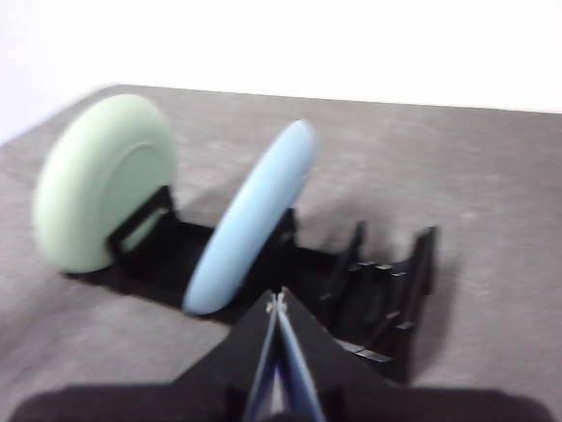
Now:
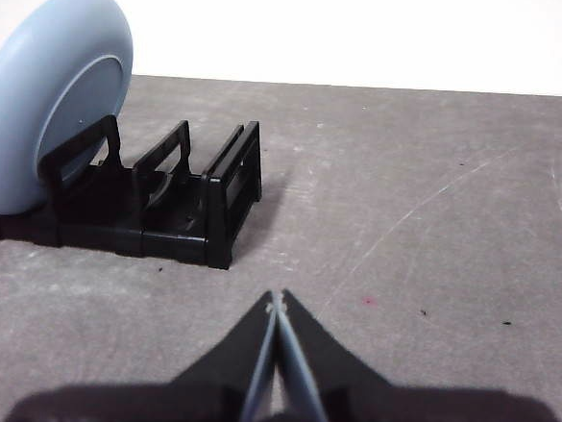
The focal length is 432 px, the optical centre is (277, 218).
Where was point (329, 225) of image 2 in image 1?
[513, 340]
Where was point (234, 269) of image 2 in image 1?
hidden
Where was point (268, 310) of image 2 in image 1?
on the gripper
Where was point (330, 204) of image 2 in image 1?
[513, 307]
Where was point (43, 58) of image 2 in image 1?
[258, 222]
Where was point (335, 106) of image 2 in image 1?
[509, 146]
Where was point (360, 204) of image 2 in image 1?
[548, 310]
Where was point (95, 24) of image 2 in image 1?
[296, 172]
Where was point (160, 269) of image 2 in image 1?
hidden
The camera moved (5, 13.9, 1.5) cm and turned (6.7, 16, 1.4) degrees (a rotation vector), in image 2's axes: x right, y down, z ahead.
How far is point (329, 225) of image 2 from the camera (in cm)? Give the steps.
Match in image 1: (513, 340)
Lens distortion: small
With the camera's turn undone = (513, 340) rotated by (-6.7, -16, -1.4) degrees = (383, 377)
Shift in y = 377 − 225 = 152 px
Pixels from centre = 377 − 218 = 159 px
Depth = (focal length × move down − pixels from centre × move ahead) / shift = (432 × 13.9 − 159 × 1.5) / 152 = (6004.8 − 238.5) / 152 = 5766.3 / 152 = 37.9 cm
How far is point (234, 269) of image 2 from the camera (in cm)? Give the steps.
Match in image 1: hidden, so can't triangulate
Estimated depth ≈ 33.4 cm
